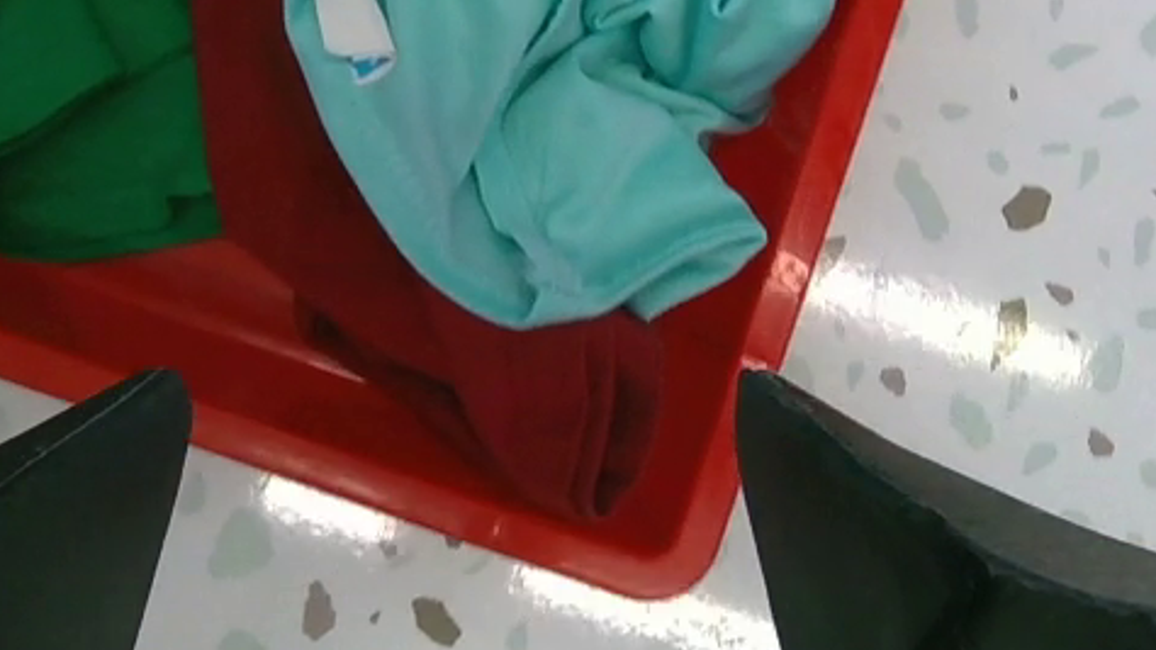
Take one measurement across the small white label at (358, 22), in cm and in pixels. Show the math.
True size ≈ 1.5 cm
Opposite edges: (322, 35), (382, 15)
Apparent size = √((382 − 322)² + (35 − 15)²) = 63 px
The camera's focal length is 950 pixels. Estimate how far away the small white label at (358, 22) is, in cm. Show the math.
Distance from the camera = focal length × true size ÷ apparent size = 950 × 1.5 ÷ 63 = 22.6 cm
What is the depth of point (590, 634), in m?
0.34
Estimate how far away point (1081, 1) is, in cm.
34.3
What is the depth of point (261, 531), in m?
0.34
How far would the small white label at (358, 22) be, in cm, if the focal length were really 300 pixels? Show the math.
Distance from the camera = focal length × true size ÷ apparent size = 300 × 1.5 ÷ 63 = 7.1 cm
